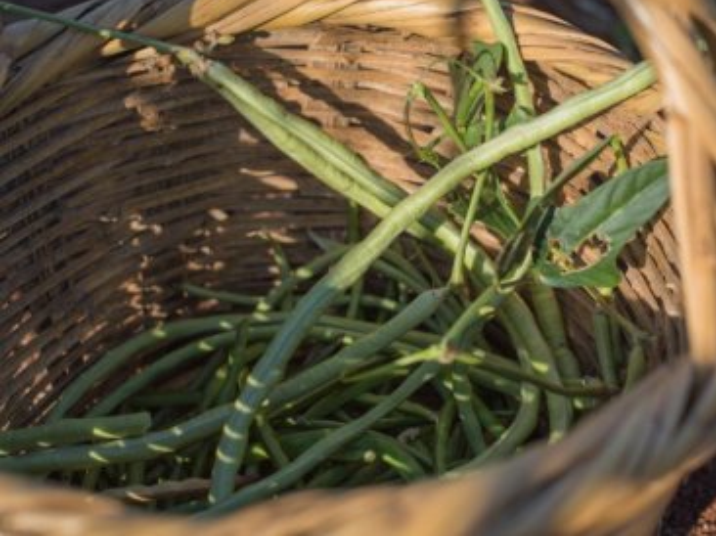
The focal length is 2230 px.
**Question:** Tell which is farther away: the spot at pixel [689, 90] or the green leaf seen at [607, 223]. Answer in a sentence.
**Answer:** Between the spot at pixel [689, 90] and the green leaf seen at [607, 223], the greater distance from the camera belongs to the green leaf seen at [607, 223].

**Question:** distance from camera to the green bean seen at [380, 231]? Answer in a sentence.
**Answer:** Relative to the camera, the green bean seen at [380, 231] sits at a depth of 779 mm.

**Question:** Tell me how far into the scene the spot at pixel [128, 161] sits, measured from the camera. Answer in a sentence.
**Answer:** The distance from the camera to the spot at pixel [128, 161] is 837 mm.

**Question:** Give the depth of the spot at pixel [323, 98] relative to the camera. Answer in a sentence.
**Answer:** From where the picture was taken, the spot at pixel [323, 98] is about 842 mm away.

